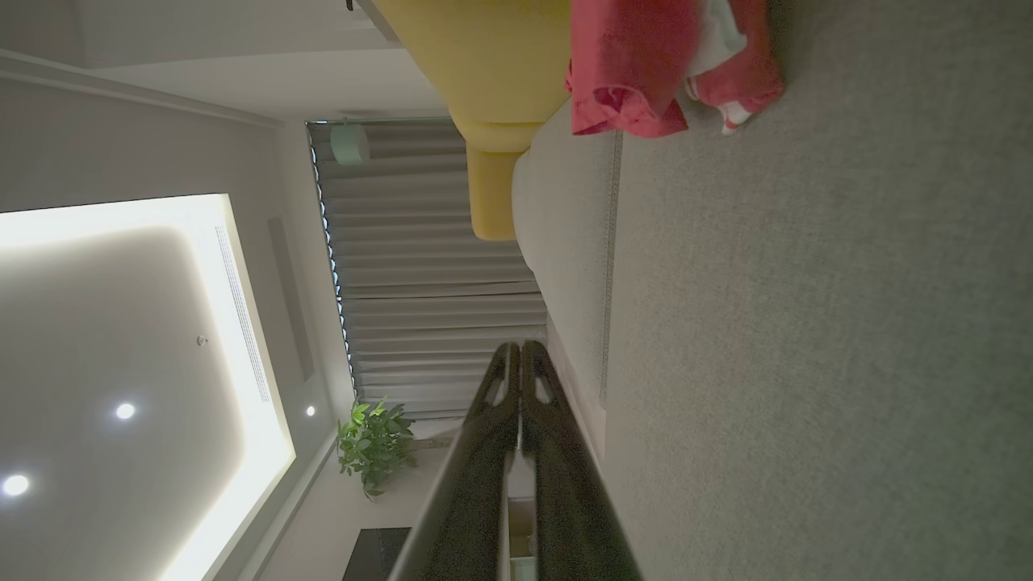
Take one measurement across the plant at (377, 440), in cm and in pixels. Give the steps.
Physical span ≈ 69.6 cm
Edges: (341, 471), (403, 418)
Span in the image = √((403 - 341)² + (471 - 418)²) = 82 px
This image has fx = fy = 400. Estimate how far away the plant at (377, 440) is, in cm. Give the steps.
Distance = focal length · physical span / span in the image = 400 · 69.6 / 82 = 339.5 cm
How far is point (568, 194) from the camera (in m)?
0.663
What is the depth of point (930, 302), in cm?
10.1
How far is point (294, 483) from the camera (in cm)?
339.2
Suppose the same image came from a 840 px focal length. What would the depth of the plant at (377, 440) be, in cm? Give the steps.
Distance = focal length · physical span / span in the image = 840 · 69.6 / 82 = 713.0 cm
